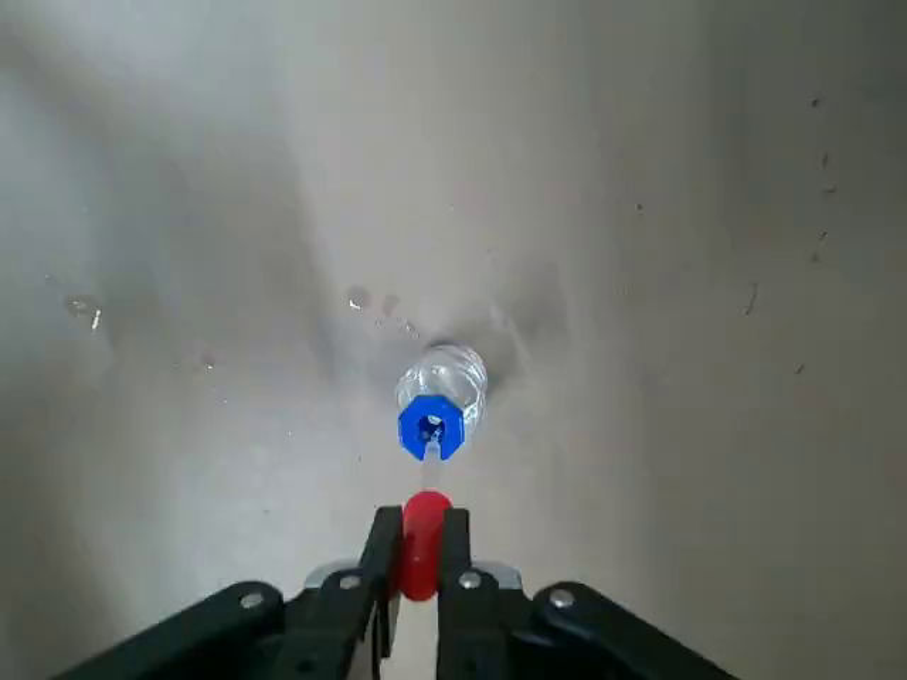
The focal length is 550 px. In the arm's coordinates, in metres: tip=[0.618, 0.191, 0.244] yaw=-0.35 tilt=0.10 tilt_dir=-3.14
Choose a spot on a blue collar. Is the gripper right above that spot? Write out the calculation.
Blue collar: pixel (432, 421)
Spot straight below the gripper: (467, 395)
Offset right in the picture ≈ -0.017 m
Offset up in the picture ≈ -0.009 m
Picture right, in the arm's axes = (cos(yaw), sin(yaw)) = (cos(-0.35), sin(-0.35)) = (0.939, -0.343)
Picture up, in the arm's axes = (-sin(yaw), cos(yaw)) = (0.343, 0.939)
Move = offset right × picture right + offset up × picture up = -0.017 × (0.939, -0.343) + (-0.009) × (0.343, 0.939) = (-0.019, -0.003) m
Target = tip + move = (0.618, 0.191) + (-0.019, -0.003) = (0.599, 0.188) m
Distance to move = √((-0.019)² + (-0.003)²) = 0.019 m
Lined up (within 0.02 m)? 0.019 < 0.02, so yes
